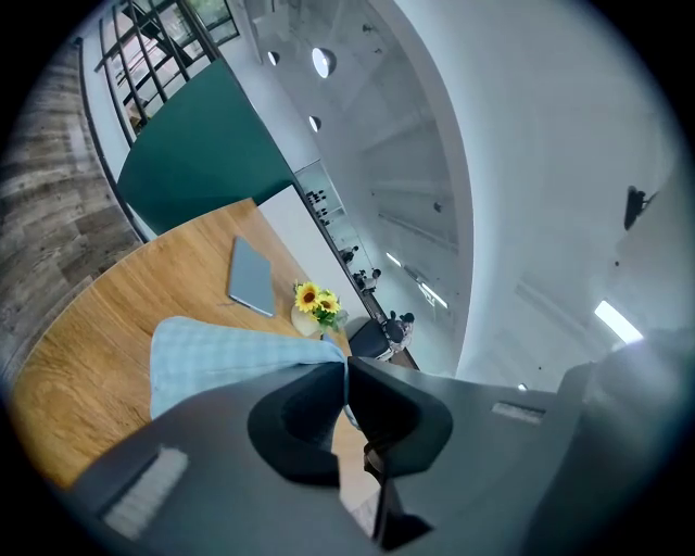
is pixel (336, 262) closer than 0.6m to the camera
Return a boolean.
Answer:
False
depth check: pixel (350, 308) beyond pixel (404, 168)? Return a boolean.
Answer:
False
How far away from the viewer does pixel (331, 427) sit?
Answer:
Its depth is about 0.08m.
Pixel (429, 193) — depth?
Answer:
Close to 3.16m.
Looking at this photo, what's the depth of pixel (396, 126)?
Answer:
I'd say 2.73m.
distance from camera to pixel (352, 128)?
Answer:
Approximately 3.69m.
